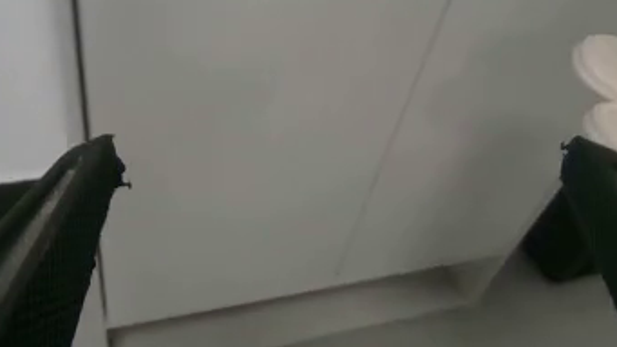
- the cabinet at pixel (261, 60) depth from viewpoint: 43.2cm
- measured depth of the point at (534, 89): 58.1cm
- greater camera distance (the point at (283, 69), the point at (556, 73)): the point at (556, 73)
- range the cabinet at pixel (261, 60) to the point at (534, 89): 29.7cm
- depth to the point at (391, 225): 68.2cm
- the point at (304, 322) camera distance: 82.1cm
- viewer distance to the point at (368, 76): 48.8cm
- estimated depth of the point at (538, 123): 62.6cm
